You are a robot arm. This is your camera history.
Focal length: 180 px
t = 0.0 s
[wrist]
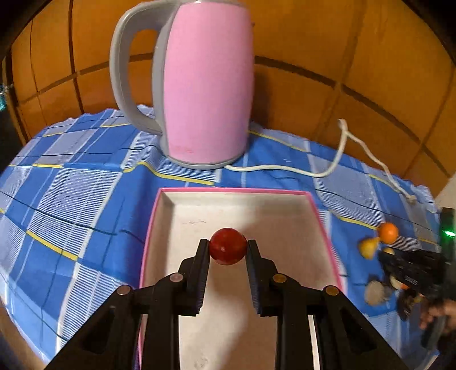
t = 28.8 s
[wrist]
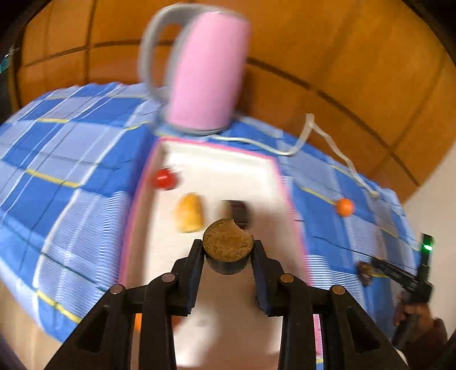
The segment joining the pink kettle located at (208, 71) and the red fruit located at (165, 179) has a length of 182 millimetres.
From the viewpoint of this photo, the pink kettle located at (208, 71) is 221 millimetres away.
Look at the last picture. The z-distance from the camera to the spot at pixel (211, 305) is 149 millimetres.
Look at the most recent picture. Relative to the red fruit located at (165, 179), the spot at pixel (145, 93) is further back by 170 millimetres.
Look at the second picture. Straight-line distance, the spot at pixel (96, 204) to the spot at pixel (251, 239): 191 millimetres.
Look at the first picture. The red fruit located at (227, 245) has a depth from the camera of 109 millimetres.
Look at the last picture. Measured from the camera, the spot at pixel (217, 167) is 273 millimetres away.
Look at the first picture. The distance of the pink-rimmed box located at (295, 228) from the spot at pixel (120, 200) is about 234 millimetres.
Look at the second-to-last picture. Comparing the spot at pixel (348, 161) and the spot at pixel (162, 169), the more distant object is the spot at pixel (348, 161).
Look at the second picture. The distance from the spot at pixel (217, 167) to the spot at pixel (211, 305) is 198 millimetres.
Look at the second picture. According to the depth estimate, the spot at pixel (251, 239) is 111 millimetres from the camera.
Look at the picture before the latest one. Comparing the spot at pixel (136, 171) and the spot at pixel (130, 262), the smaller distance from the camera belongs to the spot at pixel (130, 262).
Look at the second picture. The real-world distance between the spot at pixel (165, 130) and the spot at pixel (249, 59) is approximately 285 millimetres.
